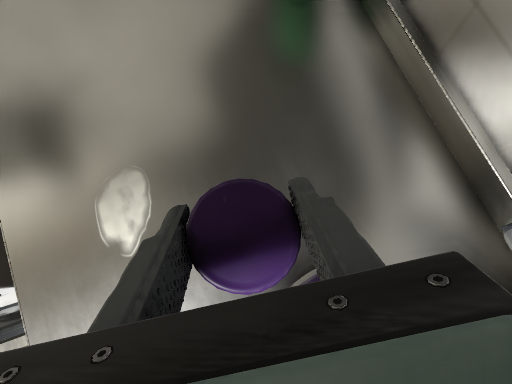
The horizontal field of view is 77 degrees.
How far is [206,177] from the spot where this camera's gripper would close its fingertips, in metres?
0.322

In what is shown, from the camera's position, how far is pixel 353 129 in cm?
48.8

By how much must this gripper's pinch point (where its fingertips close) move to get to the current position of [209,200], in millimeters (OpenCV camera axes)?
(-15, -6, -28)

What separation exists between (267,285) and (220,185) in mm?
53

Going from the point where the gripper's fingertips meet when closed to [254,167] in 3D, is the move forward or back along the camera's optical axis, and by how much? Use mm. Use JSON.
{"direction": "forward", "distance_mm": 308}

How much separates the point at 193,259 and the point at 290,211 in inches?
2.06

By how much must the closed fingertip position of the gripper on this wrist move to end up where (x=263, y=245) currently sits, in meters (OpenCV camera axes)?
(0.012, 0.015, -0.030)

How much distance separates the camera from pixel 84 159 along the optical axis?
1.730ft

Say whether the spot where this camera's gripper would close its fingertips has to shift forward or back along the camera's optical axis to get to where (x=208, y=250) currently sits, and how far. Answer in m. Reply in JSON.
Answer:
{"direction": "back", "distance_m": 0.029}

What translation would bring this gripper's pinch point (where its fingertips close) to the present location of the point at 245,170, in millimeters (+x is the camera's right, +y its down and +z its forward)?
(-8, -44, 309)

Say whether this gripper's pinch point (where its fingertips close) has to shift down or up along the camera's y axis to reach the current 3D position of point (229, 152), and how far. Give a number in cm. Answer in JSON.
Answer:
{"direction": "up", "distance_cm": 7.2}

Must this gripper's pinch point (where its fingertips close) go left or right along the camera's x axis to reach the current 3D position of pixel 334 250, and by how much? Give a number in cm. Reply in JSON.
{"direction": "right", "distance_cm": 3.3}

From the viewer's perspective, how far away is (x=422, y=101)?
1.570 feet

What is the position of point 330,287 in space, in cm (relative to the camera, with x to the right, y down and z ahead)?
(1.6, 2.1, 7.1)

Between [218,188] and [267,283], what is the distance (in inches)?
2.02

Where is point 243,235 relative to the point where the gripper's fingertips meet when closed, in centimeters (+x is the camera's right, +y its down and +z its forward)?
(0.2, 1.0, -3.0)

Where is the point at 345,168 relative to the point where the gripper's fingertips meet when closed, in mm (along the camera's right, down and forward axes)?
(141, -45, 292)

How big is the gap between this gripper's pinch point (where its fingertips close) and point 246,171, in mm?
311

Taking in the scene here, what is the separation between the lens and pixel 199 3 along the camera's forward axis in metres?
0.563

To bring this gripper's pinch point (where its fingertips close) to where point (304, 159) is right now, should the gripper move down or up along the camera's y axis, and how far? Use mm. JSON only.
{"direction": "up", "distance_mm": 60}
